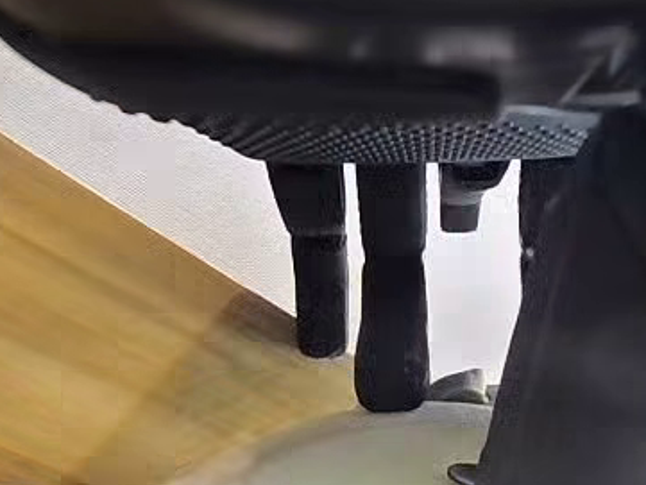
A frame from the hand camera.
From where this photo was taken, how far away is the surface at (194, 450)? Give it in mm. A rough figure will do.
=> 154 millimeters
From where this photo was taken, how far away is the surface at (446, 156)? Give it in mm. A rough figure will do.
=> 85 millimeters
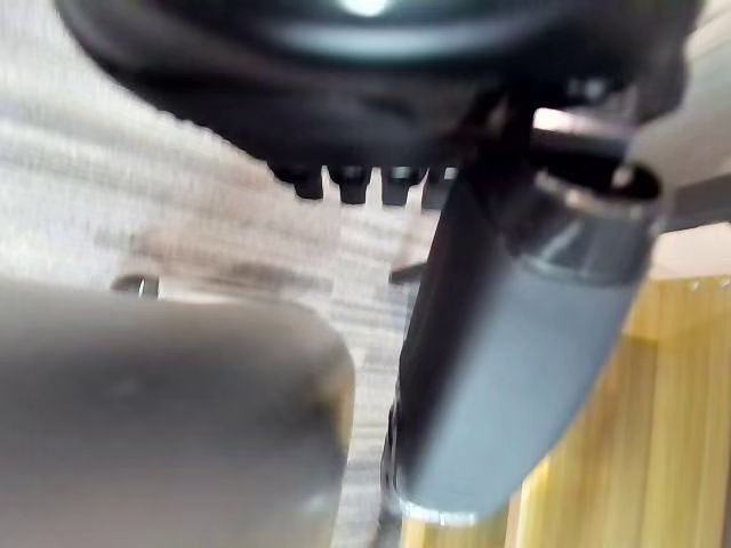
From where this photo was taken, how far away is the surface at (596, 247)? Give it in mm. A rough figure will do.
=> 38 millimeters
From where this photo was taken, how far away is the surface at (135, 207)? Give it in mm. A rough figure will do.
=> 510 millimeters
